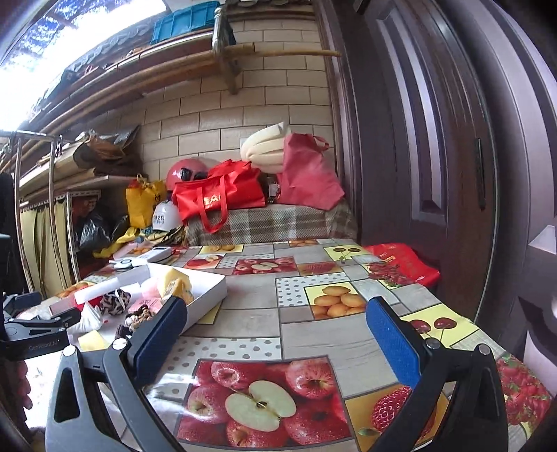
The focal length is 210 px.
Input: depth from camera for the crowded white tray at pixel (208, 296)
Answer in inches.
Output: around 13.3 inches
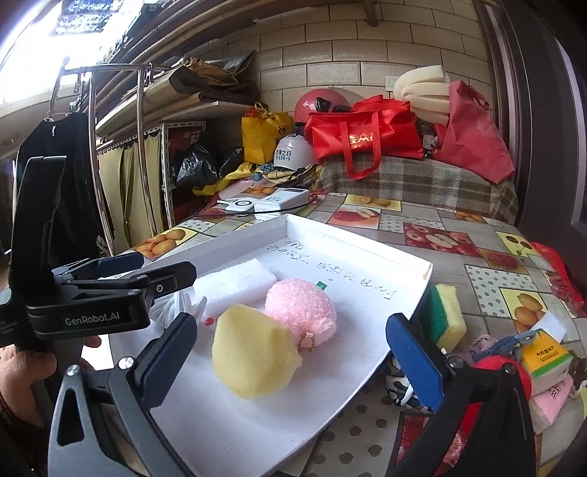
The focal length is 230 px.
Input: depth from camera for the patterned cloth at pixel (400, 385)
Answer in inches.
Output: around 4.8 inches
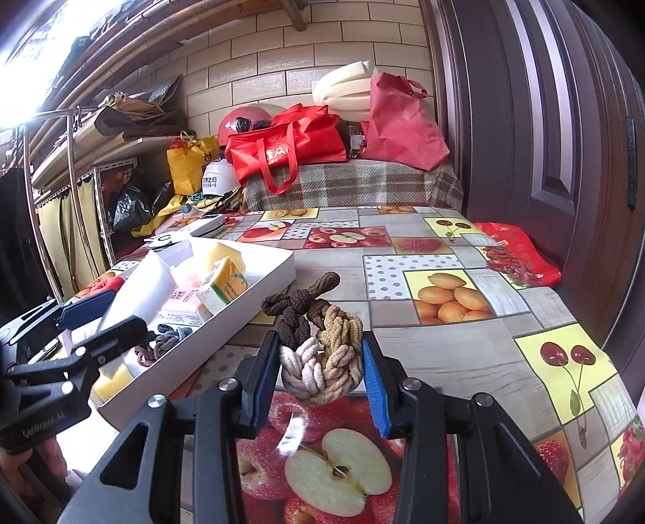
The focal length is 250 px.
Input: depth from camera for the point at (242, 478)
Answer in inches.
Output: around 4.6 inches
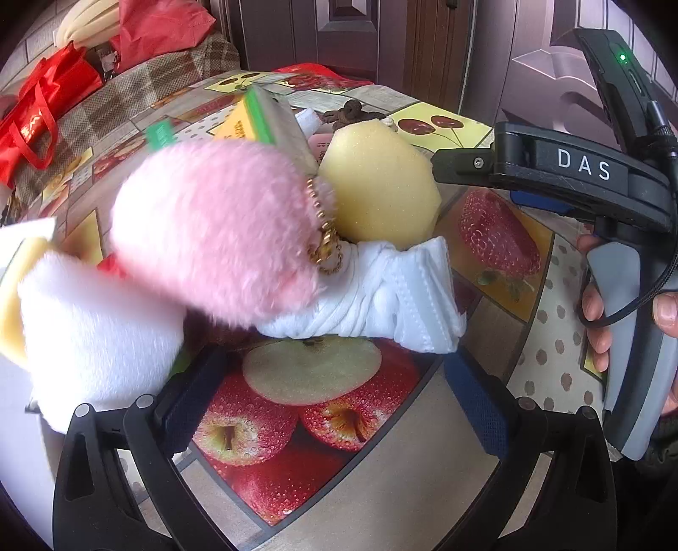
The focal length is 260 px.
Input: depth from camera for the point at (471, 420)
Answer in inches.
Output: around 3.0 inches
